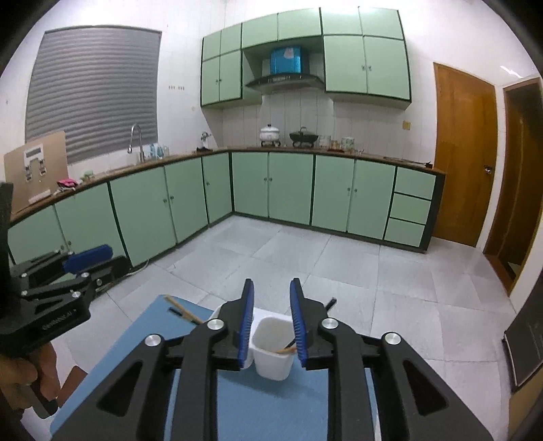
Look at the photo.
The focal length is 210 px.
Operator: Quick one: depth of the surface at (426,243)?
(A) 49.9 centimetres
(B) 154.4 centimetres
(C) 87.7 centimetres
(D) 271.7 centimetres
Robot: (B)
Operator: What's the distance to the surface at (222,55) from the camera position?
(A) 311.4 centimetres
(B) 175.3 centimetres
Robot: (B)
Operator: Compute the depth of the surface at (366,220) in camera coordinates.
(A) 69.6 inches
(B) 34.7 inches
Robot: (A)
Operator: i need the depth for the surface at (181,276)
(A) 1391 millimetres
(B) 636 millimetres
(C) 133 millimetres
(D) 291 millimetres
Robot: (A)
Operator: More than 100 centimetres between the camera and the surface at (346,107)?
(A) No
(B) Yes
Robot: (B)
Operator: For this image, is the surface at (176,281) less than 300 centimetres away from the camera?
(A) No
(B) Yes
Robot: (B)
